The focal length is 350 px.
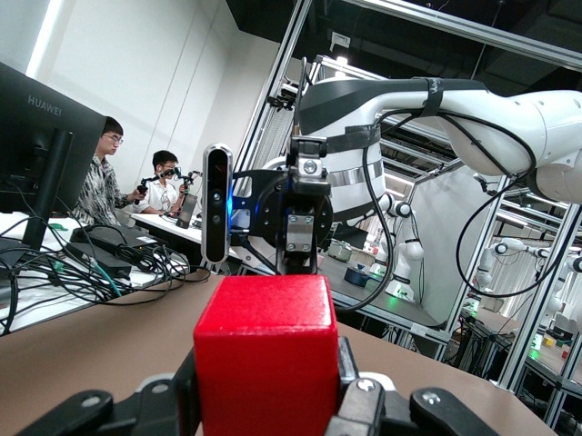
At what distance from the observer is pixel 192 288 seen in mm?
1140

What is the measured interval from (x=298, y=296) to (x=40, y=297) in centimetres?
77.6

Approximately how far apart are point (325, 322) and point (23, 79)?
37.73 inches

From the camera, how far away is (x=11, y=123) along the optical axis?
77.7cm

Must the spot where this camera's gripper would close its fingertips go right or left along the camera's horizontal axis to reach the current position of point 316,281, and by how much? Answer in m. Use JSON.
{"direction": "right", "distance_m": 0.020}

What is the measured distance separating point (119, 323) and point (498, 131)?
764mm

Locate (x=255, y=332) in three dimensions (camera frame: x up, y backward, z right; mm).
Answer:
(-39, -123, -14)

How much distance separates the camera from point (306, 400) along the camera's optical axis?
4.84 inches

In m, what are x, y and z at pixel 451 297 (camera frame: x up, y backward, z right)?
(-0.453, -2.103, 0.946)

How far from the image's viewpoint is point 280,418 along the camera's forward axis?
12.5cm

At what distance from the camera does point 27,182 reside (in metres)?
0.867

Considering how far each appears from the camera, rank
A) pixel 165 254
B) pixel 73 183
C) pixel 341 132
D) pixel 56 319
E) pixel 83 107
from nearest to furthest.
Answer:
1. pixel 341 132
2. pixel 56 319
3. pixel 83 107
4. pixel 73 183
5. pixel 165 254

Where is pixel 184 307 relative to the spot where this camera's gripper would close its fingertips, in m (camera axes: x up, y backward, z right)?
(-0.167, -0.777, -0.283)

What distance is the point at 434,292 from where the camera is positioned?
2.378 m

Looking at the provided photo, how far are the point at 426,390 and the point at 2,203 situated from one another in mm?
1026

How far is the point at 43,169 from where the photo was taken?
0.875 meters

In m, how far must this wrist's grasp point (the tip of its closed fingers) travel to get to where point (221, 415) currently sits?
0.043

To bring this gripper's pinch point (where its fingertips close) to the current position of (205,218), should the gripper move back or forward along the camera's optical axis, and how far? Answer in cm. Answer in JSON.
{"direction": "forward", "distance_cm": 16.6}

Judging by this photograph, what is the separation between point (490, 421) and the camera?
0.916 metres

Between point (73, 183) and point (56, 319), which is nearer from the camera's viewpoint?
point (56, 319)

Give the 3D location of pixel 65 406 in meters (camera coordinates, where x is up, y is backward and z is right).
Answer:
(-0.055, -0.104, -0.068)

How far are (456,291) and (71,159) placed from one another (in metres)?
2.006

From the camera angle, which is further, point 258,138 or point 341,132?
point 258,138

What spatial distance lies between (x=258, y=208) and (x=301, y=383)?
236 mm

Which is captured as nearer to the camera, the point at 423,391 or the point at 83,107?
the point at 423,391

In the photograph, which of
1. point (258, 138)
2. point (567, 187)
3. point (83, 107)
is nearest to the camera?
point (567, 187)

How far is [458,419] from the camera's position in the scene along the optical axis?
9.7 centimetres
